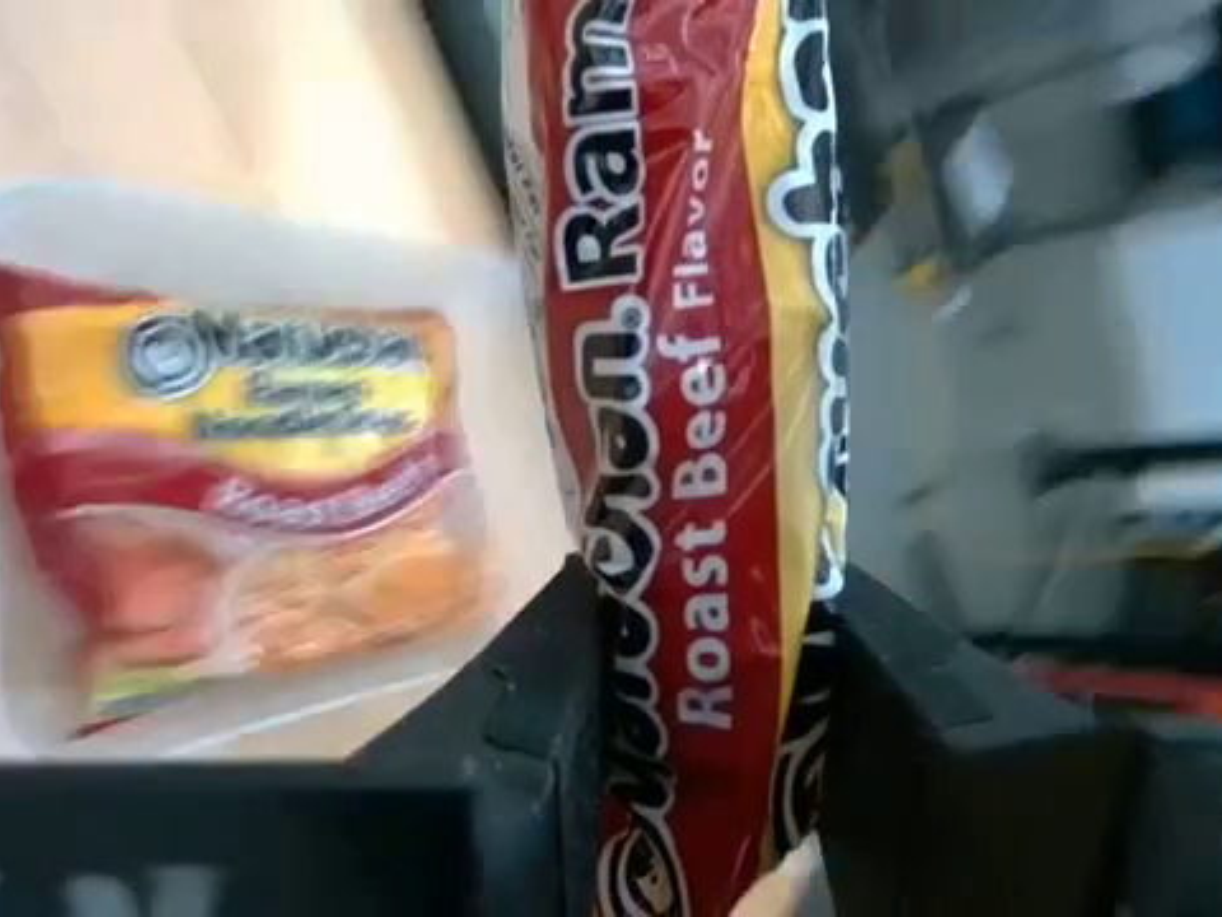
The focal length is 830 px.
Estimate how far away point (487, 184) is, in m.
0.340
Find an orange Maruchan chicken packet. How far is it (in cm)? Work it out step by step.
Location: (240, 482)
Endpoints: (14, 499), (456, 427)
Size in the image = sqrt((456 - 14)^2 + (499 - 427)^2) = 448 px
Physical size ≈ 11.7 cm
Distance = focal length * physical size / size in the image = 830 * 11.7 / 448 = 21.7 cm
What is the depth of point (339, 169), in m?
0.295
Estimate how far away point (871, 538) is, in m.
2.061
